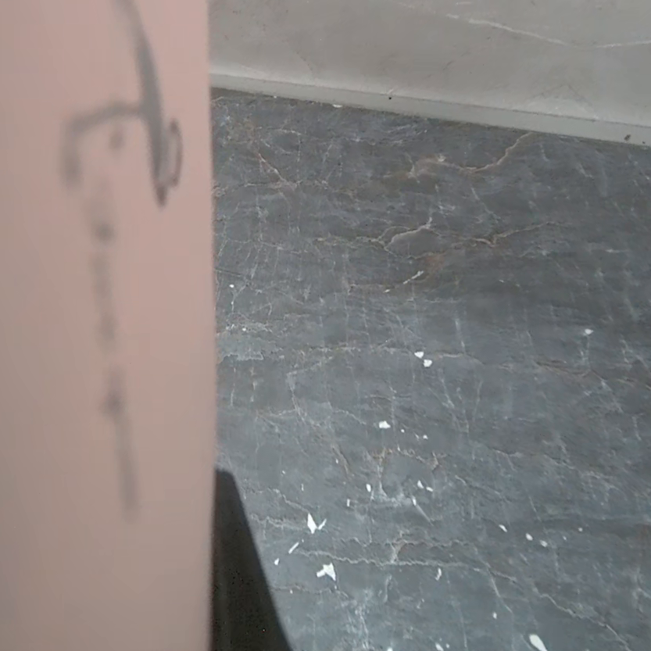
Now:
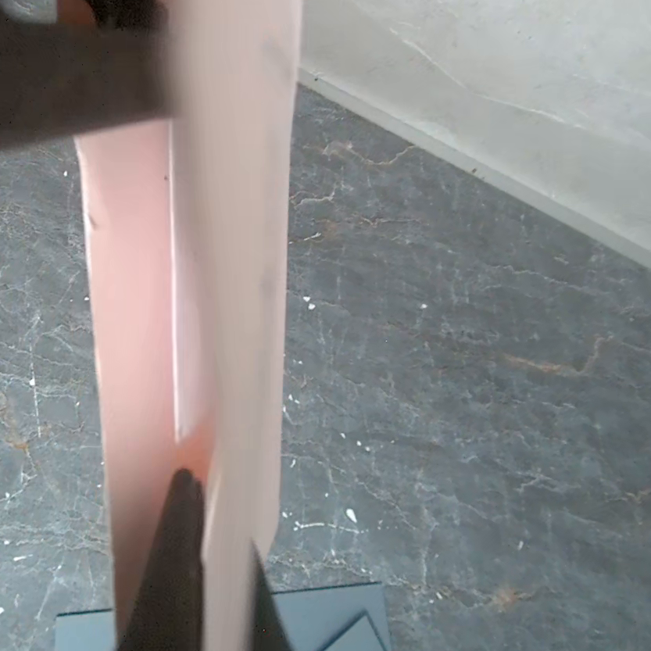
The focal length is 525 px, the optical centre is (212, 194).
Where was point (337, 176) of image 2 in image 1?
[431, 198]
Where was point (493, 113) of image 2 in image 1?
[622, 62]
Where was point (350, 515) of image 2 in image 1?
[536, 644]
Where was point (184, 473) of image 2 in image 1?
moved
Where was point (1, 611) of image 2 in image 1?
out of view
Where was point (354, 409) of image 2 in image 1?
[512, 488]
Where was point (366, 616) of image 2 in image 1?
out of view
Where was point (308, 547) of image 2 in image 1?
out of view
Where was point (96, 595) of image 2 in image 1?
out of view
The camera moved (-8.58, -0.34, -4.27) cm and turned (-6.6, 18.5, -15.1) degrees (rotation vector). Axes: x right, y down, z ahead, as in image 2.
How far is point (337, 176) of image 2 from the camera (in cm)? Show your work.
In image 1: (431, 198)
Lens distortion: small
With the camera's turn undone = (431, 198) rotated by (6.6, -18.5, 15.1) degrees = (252, 171)
Disparity in x = 252 − 337 = -85 px
Pixels from centre = 252 − 212 = 40 px
Depth = (focal length × move right − pixels from centre × move ahead) / disparity = (525 × (-8.58) − 40 × (-4.27)) / (-85) = (-4504.5 − (-170.8)) / (-85) = -4333.7 / (-85) = 51.0 cm
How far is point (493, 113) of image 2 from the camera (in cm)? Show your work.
In image 1: (622, 62)
Lens distortion: small, but non-square pixels can throw off triangulation
Estimated depth ≈ 52.9 cm
